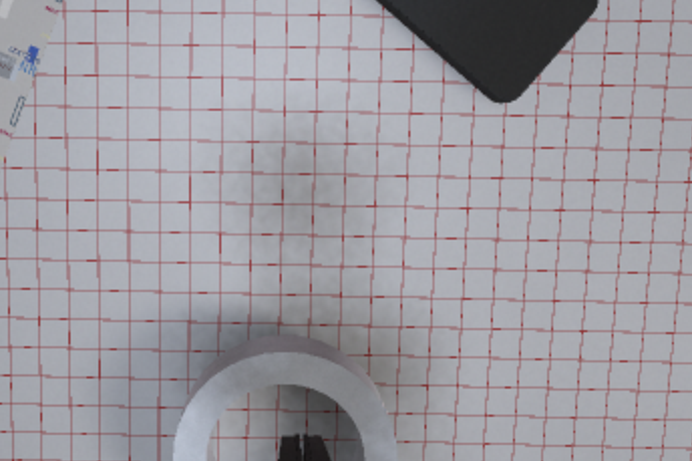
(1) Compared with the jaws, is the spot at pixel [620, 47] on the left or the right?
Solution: Right.
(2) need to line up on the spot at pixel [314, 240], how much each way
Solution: Right by 1.7 centimetres, then up by 2.2 centimetres.
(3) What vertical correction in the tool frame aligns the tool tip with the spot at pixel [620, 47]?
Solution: Up by 11.6 centimetres.
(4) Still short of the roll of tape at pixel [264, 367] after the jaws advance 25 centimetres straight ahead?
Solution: No.
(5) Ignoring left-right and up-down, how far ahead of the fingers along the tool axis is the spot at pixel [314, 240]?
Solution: Approximately 15.0 centimetres.
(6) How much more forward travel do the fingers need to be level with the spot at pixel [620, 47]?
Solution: Approximately 15.0 centimetres.
